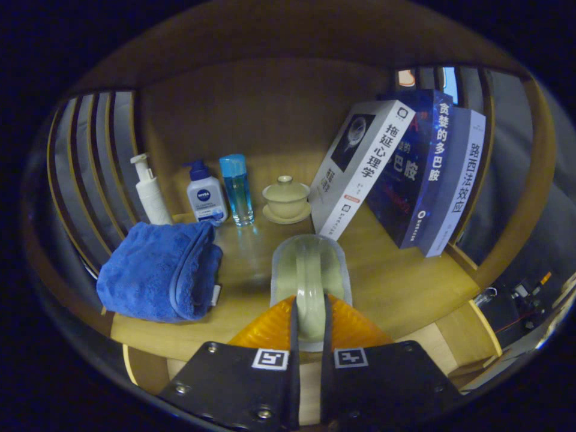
camera depth of the spot at pixel (474, 176) (centimeters): 15.7
farther item, the spot at pixel (385, 90) vs the wooden table at (398, 288): spot at pixel (385, 90)
measured depth of the pale green ceramic cup at (311, 272) (centimeters): 14.5
far object the folded blue towel at (162, 272) vs the lidded tea bowl at (285, 199): lidded tea bowl
the spot at pixel (204, 105) depth from viewpoint (centimeters): 27.7
